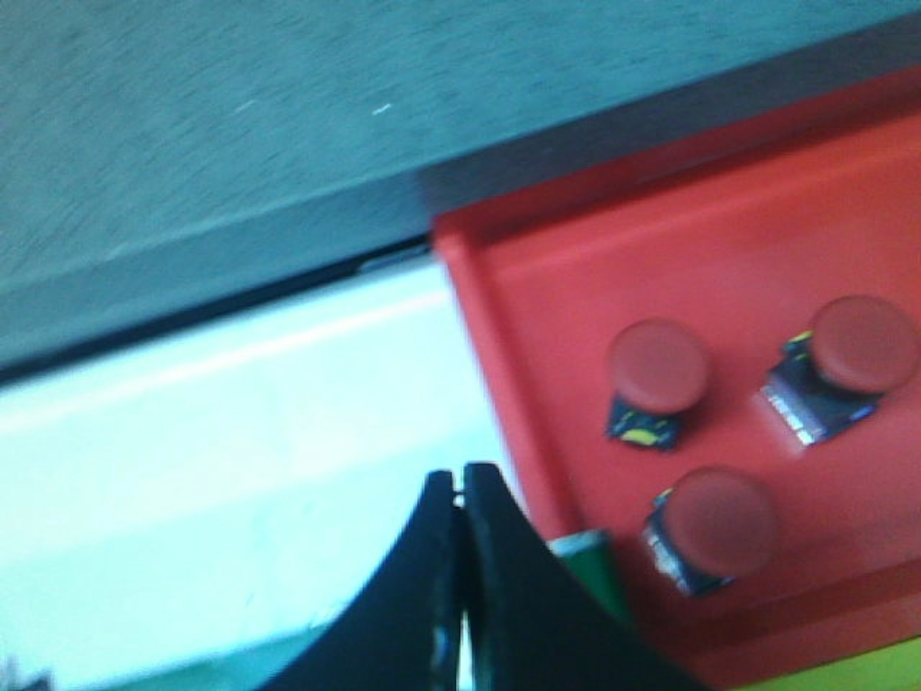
**Measure the width of the red button at (659,363) from the image. (in mm)**
35mm

**Estimate how far from the lens the red plastic tray at (734,245) is. (in mm)**
363mm

